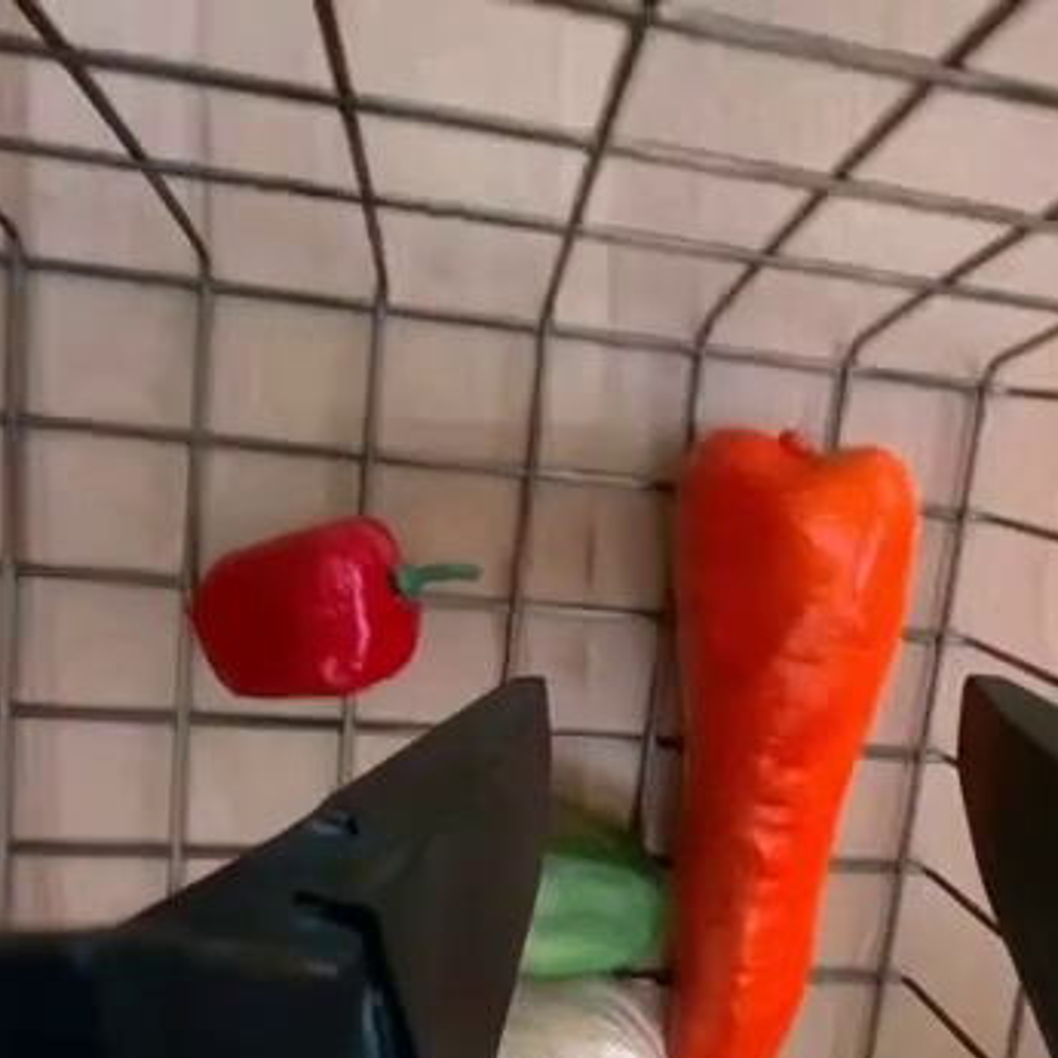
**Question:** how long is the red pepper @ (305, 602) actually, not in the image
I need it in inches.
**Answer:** about 1.9 in

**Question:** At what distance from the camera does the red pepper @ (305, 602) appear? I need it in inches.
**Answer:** about 6.4 in

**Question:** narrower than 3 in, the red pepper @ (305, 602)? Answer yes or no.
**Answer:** yes

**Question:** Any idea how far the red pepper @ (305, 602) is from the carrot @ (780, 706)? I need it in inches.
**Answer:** about 3.2 in

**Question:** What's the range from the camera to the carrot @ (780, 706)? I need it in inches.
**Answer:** about 6.7 in

